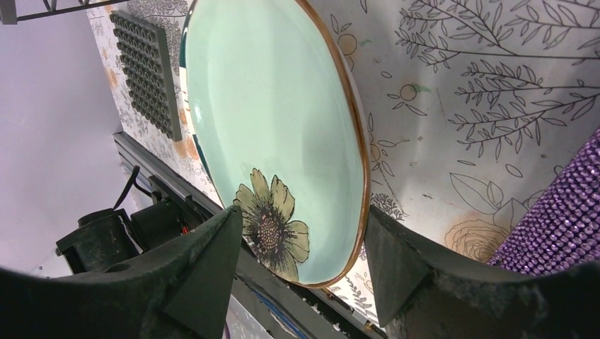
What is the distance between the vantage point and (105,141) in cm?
64.9

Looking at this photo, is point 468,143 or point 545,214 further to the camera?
point 468,143

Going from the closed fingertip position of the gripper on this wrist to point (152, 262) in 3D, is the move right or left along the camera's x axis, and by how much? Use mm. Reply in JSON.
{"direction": "left", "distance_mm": 38}

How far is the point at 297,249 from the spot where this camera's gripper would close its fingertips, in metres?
0.073

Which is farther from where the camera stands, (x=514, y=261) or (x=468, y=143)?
(x=468, y=143)

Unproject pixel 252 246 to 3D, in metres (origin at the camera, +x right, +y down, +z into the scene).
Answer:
(-0.042, 0.061, 0.255)

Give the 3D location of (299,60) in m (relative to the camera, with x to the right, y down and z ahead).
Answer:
(-0.002, -0.062, 0.168)

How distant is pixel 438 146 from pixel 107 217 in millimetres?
416

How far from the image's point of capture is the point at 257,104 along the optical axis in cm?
21.4

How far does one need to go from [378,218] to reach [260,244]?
0.490ft

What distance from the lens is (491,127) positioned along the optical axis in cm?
12.7

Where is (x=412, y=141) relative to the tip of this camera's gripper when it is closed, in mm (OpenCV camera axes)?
(57, -34, 6)

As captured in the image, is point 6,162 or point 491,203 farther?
point 6,162

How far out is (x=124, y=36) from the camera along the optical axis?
35.9 cm

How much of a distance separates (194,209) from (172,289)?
0.371m

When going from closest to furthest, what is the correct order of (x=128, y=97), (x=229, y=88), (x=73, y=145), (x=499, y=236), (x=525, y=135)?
(x=525, y=135)
(x=499, y=236)
(x=229, y=88)
(x=128, y=97)
(x=73, y=145)

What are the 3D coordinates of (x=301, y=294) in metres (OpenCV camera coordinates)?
(-0.002, 0.121, 0.304)

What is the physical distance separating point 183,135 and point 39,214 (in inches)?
18.76

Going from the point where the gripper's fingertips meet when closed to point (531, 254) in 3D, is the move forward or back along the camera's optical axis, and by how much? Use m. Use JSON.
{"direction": "back", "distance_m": 0.047}

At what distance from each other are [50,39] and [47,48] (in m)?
0.016

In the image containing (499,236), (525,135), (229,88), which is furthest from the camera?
(229,88)

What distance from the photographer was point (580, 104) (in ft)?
0.343

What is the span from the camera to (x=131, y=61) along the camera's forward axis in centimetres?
37.7

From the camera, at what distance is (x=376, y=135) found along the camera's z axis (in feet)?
0.558

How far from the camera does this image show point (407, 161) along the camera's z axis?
6.37 inches

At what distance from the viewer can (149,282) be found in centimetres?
6.2
